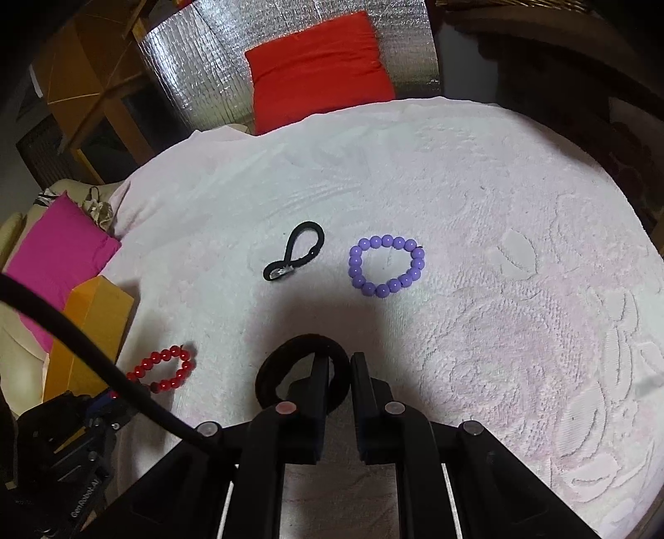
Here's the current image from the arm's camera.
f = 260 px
depth of the spot at (476,330)
In cm, please. Answer: 14.8cm
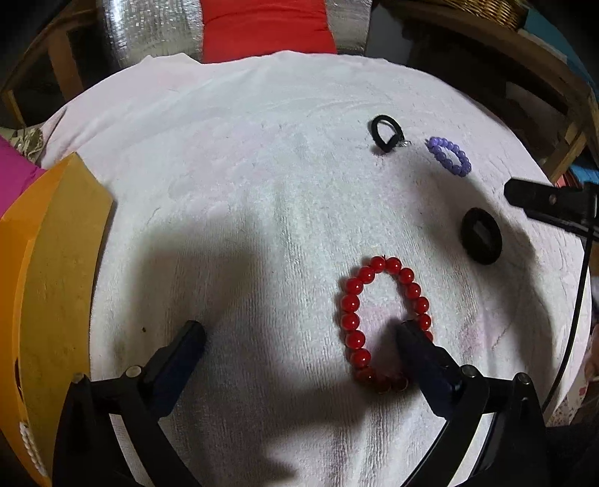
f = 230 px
depth of the spot at (310,161)
In cm, please. Answer: 16.3cm
